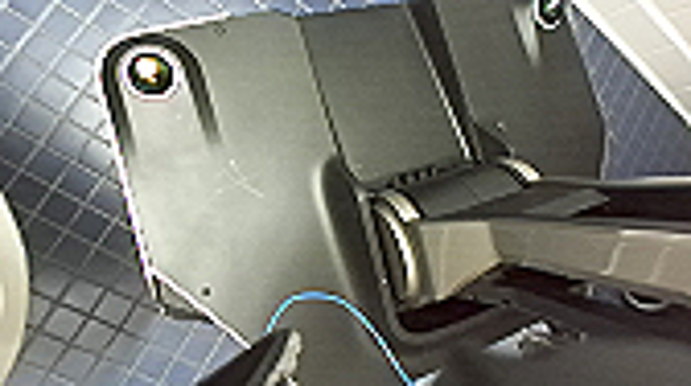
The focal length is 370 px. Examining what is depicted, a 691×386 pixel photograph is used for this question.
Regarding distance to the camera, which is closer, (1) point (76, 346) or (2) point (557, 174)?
(2) point (557, 174)

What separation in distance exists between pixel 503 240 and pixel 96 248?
634mm

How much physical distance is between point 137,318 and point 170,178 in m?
0.376

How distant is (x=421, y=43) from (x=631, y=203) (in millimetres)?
360

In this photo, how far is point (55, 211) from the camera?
0.594 m

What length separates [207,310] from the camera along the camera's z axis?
14.40 inches

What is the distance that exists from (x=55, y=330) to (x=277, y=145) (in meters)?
0.509

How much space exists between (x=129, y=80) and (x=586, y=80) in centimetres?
60.3

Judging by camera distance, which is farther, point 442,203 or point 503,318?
point 503,318

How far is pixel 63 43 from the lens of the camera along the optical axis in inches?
23.62

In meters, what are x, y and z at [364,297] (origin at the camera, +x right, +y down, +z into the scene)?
(0.025, 0.103, 0.401)

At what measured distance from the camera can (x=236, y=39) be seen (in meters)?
0.420

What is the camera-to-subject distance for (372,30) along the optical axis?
1.677ft

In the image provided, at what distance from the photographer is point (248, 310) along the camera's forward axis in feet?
1.239

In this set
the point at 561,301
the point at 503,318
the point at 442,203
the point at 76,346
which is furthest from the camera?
the point at 76,346

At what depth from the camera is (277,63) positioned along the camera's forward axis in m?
0.428

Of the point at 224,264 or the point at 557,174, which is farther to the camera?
the point at 557,174

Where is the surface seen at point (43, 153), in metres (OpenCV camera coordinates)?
(-0.480, -0.079, 0.590)

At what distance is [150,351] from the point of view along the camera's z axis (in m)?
0.635

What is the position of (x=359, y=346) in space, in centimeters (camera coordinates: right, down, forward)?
(2.1, 15.9, 40.6)

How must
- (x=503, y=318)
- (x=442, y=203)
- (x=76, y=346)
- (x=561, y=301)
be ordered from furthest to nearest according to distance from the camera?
1. (x=76, y=346)
2. (x=503, y=318)
3. (x=442, y=203)
4. (x=561, y=301)

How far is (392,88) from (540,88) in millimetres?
213

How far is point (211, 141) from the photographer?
15.54 inches
